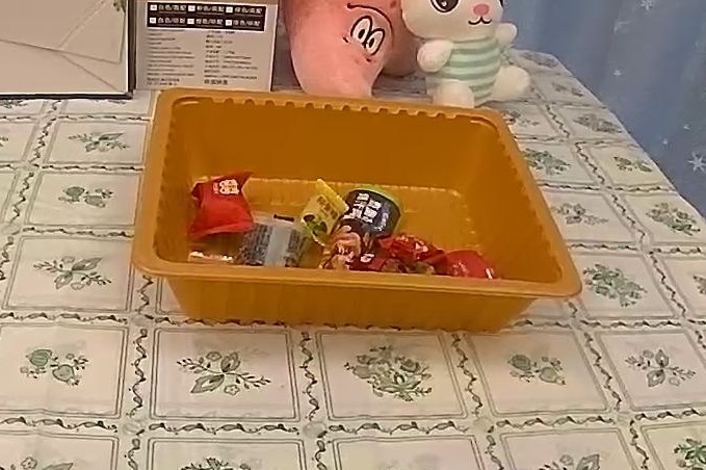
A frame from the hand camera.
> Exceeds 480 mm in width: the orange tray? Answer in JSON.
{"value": false}
